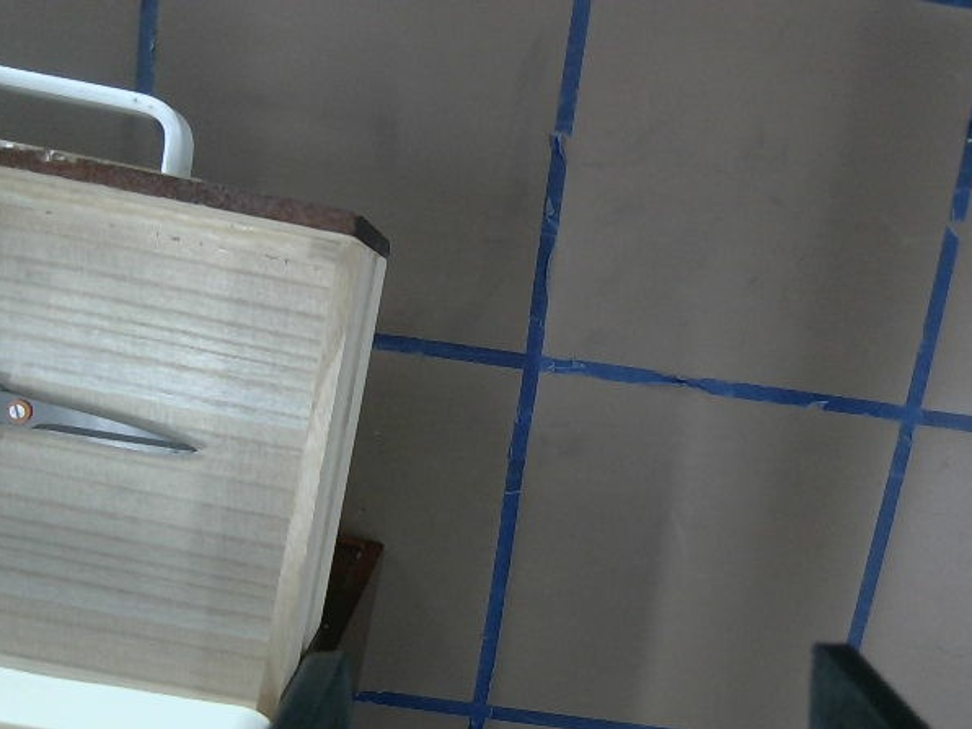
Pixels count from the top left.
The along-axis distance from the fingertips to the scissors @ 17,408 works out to 0.192 m.
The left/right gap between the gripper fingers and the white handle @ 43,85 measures 0.206 m left.
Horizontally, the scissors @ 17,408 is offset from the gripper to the left.
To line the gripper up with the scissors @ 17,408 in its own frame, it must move 0.029 m up.
